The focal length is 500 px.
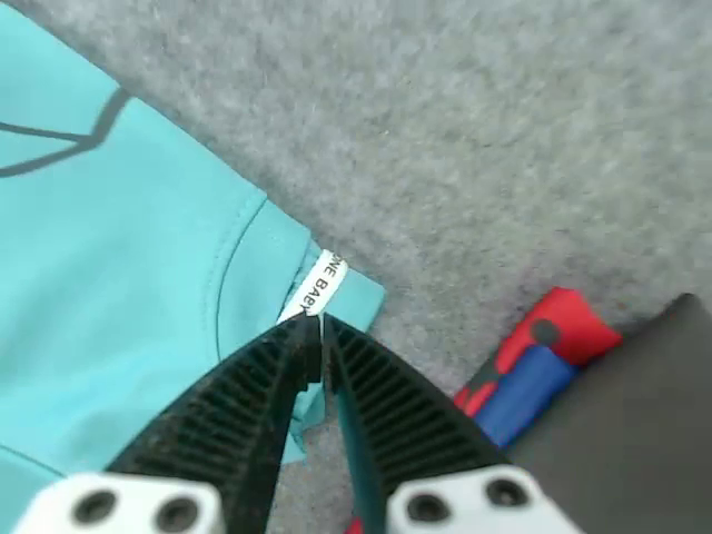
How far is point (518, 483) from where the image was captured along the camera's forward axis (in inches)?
3.05

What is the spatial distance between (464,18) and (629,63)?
0.056 meters

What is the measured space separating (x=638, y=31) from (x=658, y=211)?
0.198ft

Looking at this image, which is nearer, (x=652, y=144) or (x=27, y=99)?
(x=27, y=99)

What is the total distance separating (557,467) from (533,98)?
0.116m

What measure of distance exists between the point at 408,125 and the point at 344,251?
1.85 inches

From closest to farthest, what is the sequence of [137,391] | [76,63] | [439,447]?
[439,447] → [76,63] → [137,391]

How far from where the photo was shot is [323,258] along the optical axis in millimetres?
167

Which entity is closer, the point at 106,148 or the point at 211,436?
the point at 211,436

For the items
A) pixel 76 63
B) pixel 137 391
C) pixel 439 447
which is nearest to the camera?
pixel 439 447

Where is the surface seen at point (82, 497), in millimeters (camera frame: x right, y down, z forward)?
(-38, 34, 73)

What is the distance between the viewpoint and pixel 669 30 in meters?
0.159

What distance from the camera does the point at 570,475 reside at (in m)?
0.157

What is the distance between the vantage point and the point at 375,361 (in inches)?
4.43

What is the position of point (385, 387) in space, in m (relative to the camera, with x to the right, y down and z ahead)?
(0.007, 0.026, 0.104)

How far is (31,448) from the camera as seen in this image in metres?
0.170

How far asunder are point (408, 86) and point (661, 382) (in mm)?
121

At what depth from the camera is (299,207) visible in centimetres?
16.7

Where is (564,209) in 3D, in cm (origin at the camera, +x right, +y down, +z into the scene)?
(7.4, -1.8, 17.4)

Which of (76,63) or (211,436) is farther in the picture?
(76,63)

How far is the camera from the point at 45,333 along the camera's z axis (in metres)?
0.162

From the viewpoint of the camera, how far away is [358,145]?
0.533ft
